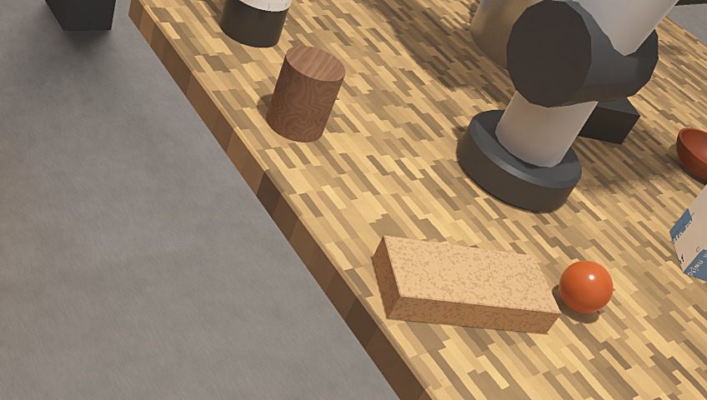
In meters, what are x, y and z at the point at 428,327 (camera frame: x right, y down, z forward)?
(0.051, 0.087, 0.527)

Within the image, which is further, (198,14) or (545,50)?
(198,14)

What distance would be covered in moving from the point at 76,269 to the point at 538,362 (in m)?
1.307

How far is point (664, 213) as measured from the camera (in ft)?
2.487

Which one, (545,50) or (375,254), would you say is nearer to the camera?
(375,254)

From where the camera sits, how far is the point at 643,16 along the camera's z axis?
0.577 metres

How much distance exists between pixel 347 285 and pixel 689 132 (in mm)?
523

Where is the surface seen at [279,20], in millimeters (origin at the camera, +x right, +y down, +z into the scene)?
(-70, -169, 729)

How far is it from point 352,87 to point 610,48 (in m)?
0.247

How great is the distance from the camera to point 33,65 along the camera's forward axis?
83.13 inches

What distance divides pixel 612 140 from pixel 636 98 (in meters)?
0.149

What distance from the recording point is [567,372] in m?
0.540

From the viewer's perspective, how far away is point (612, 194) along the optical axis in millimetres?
752

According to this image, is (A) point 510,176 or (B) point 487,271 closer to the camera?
(B) point 487,271

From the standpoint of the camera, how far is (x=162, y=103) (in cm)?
217.7

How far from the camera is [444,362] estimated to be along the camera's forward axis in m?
0.508

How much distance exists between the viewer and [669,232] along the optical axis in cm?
73.2
